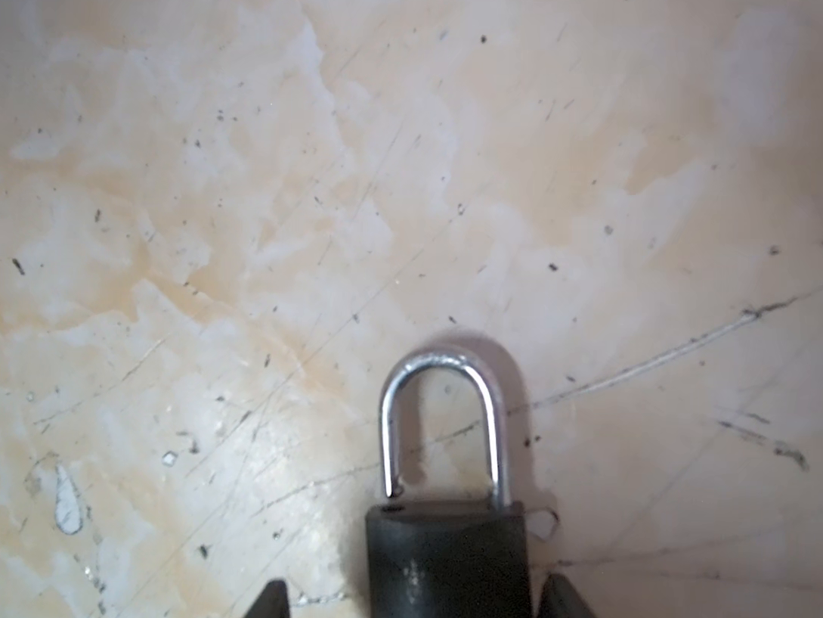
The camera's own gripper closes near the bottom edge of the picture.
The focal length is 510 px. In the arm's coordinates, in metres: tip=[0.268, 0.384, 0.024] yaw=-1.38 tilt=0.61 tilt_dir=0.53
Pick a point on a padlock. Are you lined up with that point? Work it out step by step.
Padlock: at (447, 550)
Where the gripper would land, going straight down: (406, 609)
Error right in the picture ≈ 0.008 m
Error up in the picture ≈ 0.012 m
Picture right, in the arm's axes = (cos(yaw), sin(yaw)) = (cos(-1.38), sin(-1.38)) = (0.190, -0.982)
Picture up, in the arm's axes = (-sin(yaw), cos(yaw)) = (0.982, 0.190)
Move = error right × picture right + error up × picture up = 0.008 × (0.190, -0.982) + 0.012 × (0.982, 0.190) = (0.013, -0.006) m
New position = tip + move = (0.268, 0.384) + (0.013, -0.006) = (0.281, 0.378) m
Distance to move = √(0.013² + (-0.006)²) = 0.014 m
Lined up (within 0.02 m)? 0.014 < 0.02, so yes
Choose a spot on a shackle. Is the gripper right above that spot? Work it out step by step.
Shackle: at (432, 358)
Where the gripper would land, going straight down: (406, 609)
Error right in the picture ≈ 0.004 m
Error up in the picture ≈ 0.045 m
Picture right, in the arm's axes = (cos(yaw), sin(yaw)) = (cos(-1.38), sin(-1.38)) = (0.190, -0.982)
Picture up, in the arm's axes = (-sin(yaw), cos(yaw)) = (0.982, 0.190)
Move = error right × picture right + error up × picture up = 0.004 × (0.190, -0.982) + 0.045 × (0.982, 0.190) = (0.045, 0.005) m
New position = tip + move = (0.268, 0.384) + (0.045, 0.005) = (0.313, 0.389) m
Distance to move = √(0.045² + 0.005²) = 0.045 m
Lined up (within 0.02 m)? 0.045 ≥ 0.02, so no
